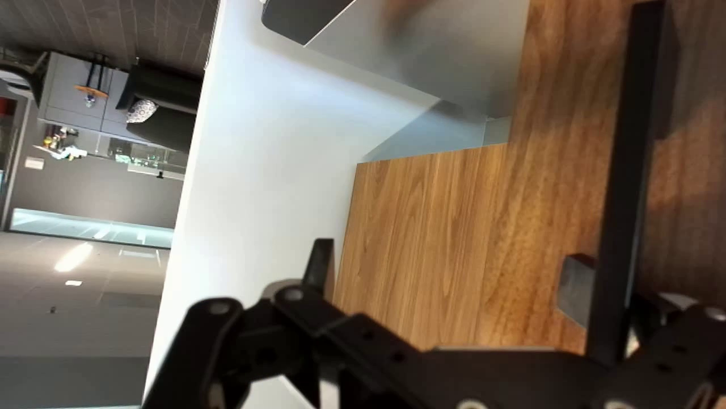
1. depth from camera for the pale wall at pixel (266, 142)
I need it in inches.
about 31.8 in
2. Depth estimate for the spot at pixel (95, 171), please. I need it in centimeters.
about 594.5 cm
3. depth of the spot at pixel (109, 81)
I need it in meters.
about 5.406 m
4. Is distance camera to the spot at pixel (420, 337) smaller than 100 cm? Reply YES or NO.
YES
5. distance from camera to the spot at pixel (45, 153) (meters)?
about 5.723 m
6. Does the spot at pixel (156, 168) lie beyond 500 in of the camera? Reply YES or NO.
NO
